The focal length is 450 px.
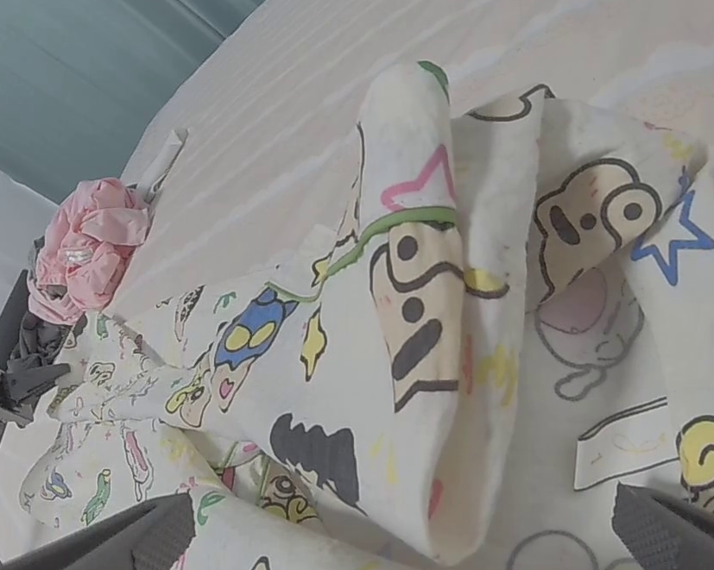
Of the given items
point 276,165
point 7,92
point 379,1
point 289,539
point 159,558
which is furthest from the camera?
point 7,92

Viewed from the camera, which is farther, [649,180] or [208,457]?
[208,457]

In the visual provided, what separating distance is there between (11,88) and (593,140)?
2542mm

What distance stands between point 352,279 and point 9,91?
8.297 feet

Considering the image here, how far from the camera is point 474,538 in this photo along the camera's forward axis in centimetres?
8.2

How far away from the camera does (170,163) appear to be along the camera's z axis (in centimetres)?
74.8

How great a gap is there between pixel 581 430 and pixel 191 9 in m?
1.838

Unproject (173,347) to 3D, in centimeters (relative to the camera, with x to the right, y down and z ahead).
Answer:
(-13.3, 4.6, 31.4)

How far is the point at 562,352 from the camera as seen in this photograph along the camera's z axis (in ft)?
0.395

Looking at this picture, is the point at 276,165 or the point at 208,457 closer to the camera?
the point at 208,457

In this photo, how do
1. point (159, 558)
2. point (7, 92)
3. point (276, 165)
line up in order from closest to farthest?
point (159, 558) → point (276, 165) → point (7, 92)

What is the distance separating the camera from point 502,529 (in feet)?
0.357

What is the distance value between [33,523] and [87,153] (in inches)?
86.04

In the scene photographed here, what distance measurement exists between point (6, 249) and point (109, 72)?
1.290 meters

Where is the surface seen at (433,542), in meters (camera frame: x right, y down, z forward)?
(0.014, 0.050, 0.079)

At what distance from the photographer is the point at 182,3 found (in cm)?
143.0

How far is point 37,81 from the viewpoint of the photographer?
5.627 feet

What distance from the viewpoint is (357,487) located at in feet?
0.311

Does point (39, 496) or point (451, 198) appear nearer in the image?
point (451, 198)

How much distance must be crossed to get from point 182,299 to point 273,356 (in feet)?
0.656

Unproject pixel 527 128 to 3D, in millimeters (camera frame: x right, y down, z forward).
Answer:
(41, -38, 99)

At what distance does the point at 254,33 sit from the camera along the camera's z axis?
0.943 metres

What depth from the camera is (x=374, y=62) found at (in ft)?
1.050
